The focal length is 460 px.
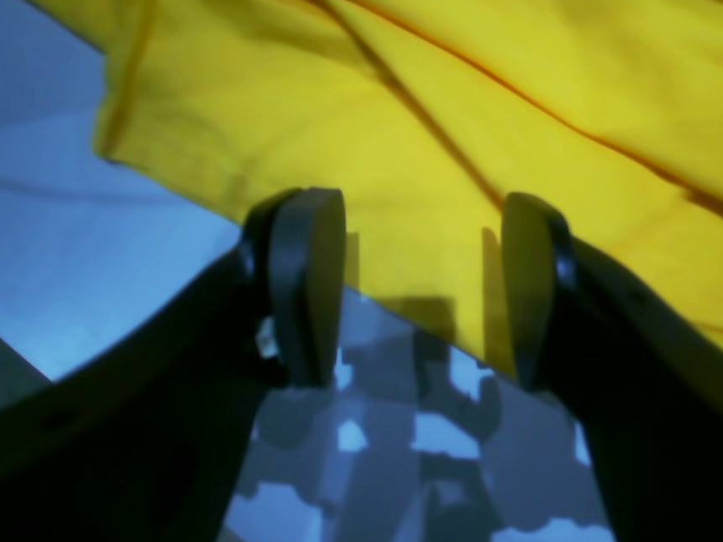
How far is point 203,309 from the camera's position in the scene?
79 millimetres

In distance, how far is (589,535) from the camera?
0.15 meters

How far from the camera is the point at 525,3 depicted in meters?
0.14

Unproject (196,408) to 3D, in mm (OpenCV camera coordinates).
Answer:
(-25, 21, 74)

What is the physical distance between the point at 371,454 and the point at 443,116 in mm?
125

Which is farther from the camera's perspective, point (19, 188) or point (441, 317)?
point (19, 188)

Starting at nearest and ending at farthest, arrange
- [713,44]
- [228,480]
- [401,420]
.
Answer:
1. [228,480]
2. [713,44]
3. [401,420]

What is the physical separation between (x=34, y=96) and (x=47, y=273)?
0.08 metres

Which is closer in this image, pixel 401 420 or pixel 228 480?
pixel 228 480

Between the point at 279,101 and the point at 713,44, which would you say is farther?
the point at 279,101

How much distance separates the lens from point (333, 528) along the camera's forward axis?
0.18 m

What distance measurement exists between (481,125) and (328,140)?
0.06 metres

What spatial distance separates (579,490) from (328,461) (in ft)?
0.30

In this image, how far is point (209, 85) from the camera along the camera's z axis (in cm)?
18.5

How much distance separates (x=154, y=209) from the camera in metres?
0.20

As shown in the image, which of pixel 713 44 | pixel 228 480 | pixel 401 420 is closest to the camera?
pixel 228 480

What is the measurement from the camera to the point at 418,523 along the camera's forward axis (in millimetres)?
171

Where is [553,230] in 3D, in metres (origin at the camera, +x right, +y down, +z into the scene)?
(0.036, -0.008, 0.083)

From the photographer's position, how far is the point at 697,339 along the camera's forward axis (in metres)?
0.06

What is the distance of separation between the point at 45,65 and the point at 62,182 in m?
0.05

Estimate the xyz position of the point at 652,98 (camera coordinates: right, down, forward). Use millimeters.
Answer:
(88, -52, 129)

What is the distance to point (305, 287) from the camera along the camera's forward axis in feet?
0.28

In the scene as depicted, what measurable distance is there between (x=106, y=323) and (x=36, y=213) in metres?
0.06
